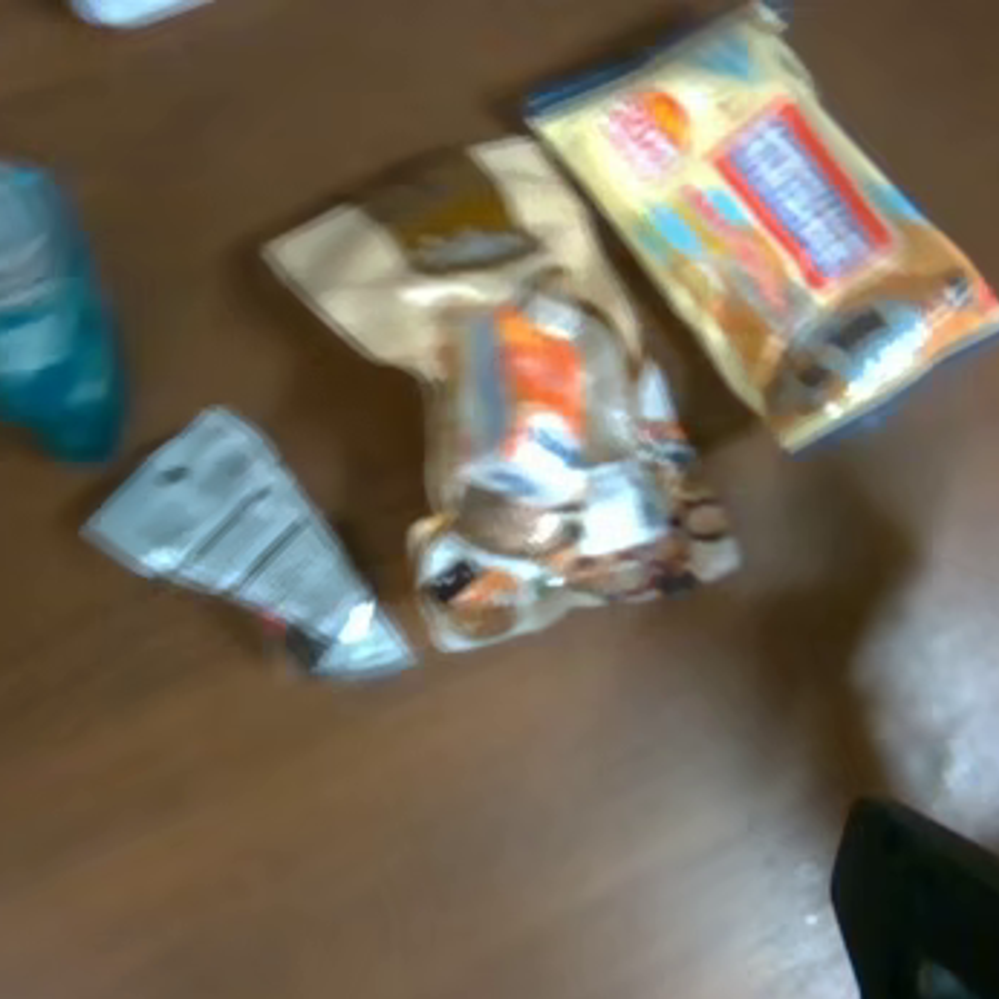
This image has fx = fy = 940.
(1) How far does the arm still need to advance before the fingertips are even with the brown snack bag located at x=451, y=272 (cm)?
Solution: about 34 cm
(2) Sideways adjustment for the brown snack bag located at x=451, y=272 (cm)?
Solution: 3 cm to the right
